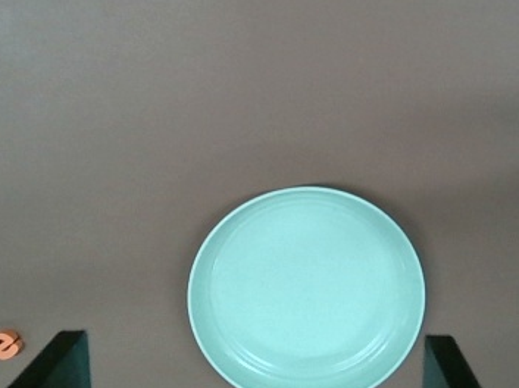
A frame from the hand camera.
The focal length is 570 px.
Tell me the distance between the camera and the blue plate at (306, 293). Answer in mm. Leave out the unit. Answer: 495
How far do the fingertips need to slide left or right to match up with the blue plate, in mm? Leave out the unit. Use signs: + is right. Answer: 20
